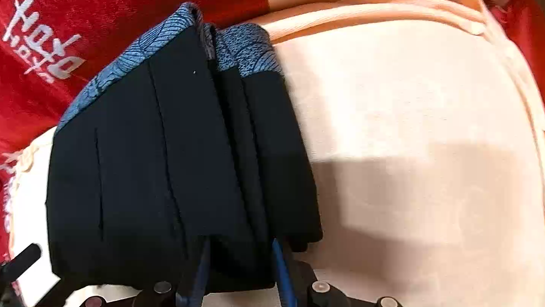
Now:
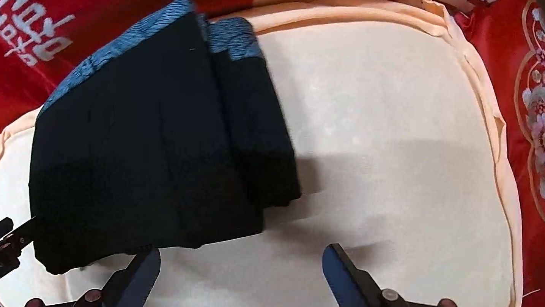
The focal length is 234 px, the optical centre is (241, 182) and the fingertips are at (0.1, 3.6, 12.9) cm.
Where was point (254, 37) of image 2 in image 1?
[269, 47]
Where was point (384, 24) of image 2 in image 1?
[418, 22]
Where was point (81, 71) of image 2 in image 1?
[88, 92]
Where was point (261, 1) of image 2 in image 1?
[279, 4]
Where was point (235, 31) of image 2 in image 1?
[245, 40]
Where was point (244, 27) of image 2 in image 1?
[254, 35]
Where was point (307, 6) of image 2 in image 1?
[331, 6]
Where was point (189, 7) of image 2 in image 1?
[189, 20]
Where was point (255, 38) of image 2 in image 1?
[270, 48]
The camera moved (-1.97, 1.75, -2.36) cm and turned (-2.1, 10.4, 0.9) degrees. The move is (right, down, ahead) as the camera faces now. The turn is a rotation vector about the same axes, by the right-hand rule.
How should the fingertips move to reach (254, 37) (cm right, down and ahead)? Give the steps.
In image 1: (269, 47)
Lens distortion: large, but it has little effect on this depth
Corrected for the turn = (269, 47) rotated by (2.1, -10.4, -0.9) degrees = (224, 36)
Shift in x = 224 - 254 = -30 px
Pixels from centre = 224 - 241 = -17 px
Depth = (focal length · move right - pixels from centre · move ahead) / shift = (234 · (-1.97) - (-17) · (-2.36)) / (-30) = (-460.98 - 40.12) / (-30) = -501.1 / (-30) = 16.7 cm
Right of the camera ≈ 1.1 cm
Down from the camera ≈ -12.0 cm
Offset = (right, down, depth) - fingertips = (1.1, -12.0, 16.7) - (0.1, 3.6, 12.9) = (1.0, -15.6, 3.8) cm
Between the fingers? no
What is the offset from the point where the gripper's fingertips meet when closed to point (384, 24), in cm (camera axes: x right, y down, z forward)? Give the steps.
In image 1: (418, 22)
Lens distortion: too large to triangulate
Depth ≈ 16.7 cm
Right of the camera ≈ 14.9 cm
Down from the camera ≈ -16.5 cm
Offset = (right, down, depth) - fingertips = (14.9, -16.5, 16.7) - (0.1, 3.6, 12.9) = (14.8, -20.1, 3.8) cm
Between the fingers? no
